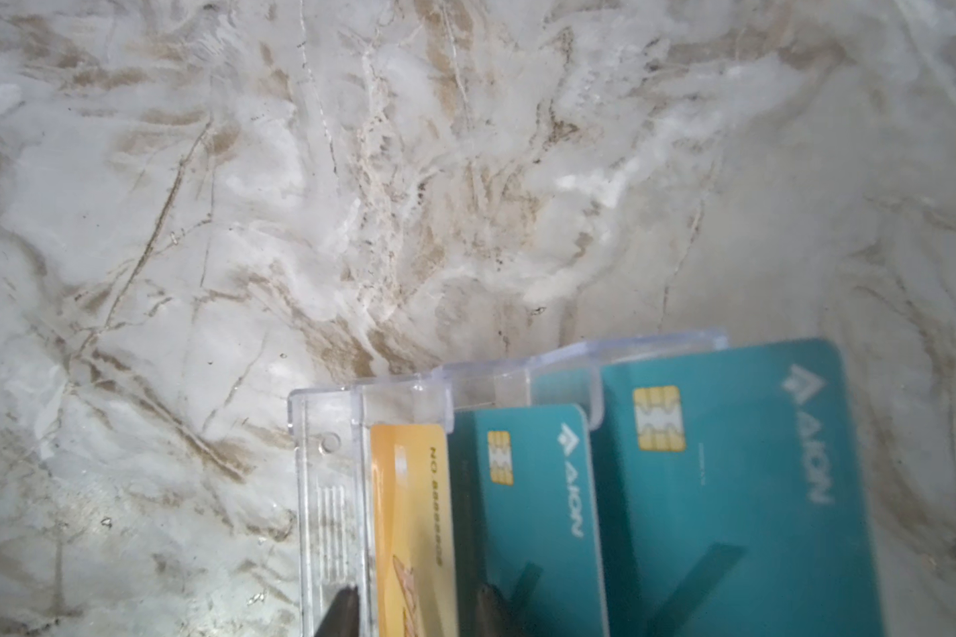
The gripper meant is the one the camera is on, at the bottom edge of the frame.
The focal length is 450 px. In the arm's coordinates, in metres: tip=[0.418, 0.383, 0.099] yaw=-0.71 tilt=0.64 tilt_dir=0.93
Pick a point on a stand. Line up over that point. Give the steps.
Stand: at (327, 487)
Going straight down, the gripper lands at: (425, 534)
Gap right in the image ~ -0.036 m
Gap up in the image ~ 0.016 m
Image right, in the arm's axes = (cos(yaw), sin(yaw)) = (cos(-0.71), sin(-0.71)) = (0.758, -0.652)
Image up, in the arm's axes = (-sin(yaw), cos(yaw)) = (0.652, 0.758)
Move = gap right * image right + gap up * image up = -0.036 * (0.758, -0.652) + 0.016 * (0.652, 0.758) = (-0.017, 0.036) m
Goal = tip + move = (0.418, 0.383) + (-0.017, 0.036) = (0.401, 0.419) m
Distance to move = sqrt((-0.017)**2 + 0.036**2) = 0.040 m
Lined up before the move (within 0.02 m)? 0.040 >= 0.02, so no
